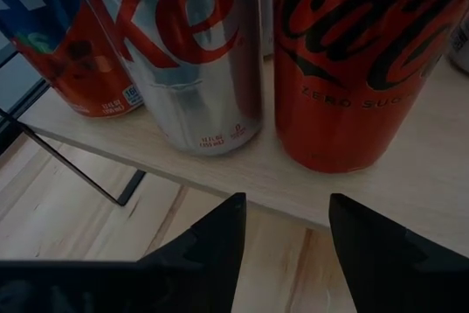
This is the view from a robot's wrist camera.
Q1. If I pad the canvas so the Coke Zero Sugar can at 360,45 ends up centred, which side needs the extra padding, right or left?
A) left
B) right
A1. B

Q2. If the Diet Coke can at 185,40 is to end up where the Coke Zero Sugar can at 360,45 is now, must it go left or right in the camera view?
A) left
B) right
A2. B

